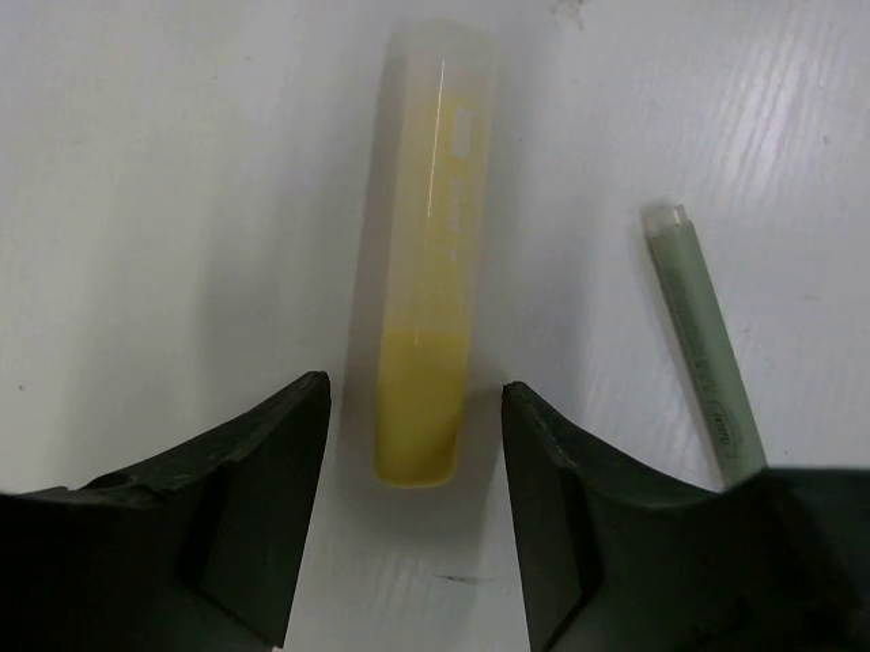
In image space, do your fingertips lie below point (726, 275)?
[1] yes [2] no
[1] yes
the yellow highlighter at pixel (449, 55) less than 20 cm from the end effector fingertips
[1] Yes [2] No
[1] Yes
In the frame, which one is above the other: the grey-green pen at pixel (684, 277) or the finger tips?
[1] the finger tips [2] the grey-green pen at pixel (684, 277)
[2] the grey-green pen at pixel (684, 277)
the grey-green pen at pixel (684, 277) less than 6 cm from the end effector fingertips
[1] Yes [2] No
[2] No
